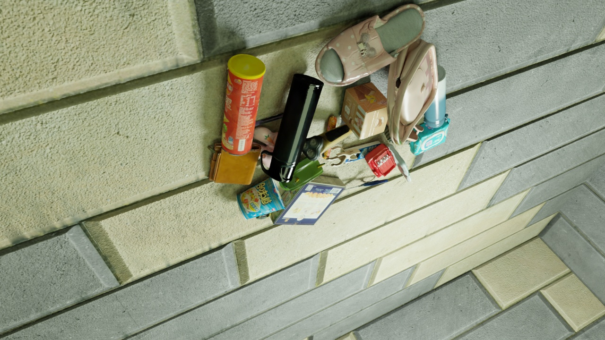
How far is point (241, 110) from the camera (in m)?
0.856
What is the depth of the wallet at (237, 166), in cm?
102.0
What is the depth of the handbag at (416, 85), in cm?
101.8
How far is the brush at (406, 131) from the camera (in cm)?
125.8
